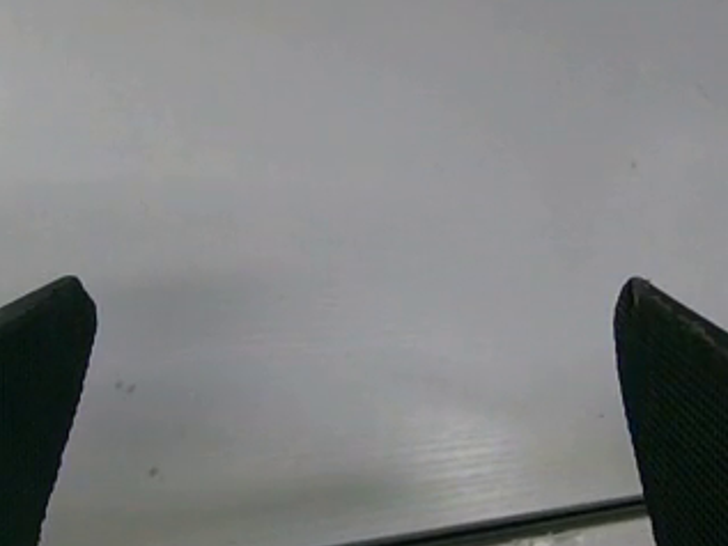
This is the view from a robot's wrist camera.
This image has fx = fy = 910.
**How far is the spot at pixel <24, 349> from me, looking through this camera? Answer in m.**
0.123 meters

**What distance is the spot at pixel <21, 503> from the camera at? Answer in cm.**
12.4 centimeters

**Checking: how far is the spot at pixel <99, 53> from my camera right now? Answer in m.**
0.366 meters

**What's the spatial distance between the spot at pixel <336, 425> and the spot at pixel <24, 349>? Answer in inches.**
12.7 inches

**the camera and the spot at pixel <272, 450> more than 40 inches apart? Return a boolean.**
false

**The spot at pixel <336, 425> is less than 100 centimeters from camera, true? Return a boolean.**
true

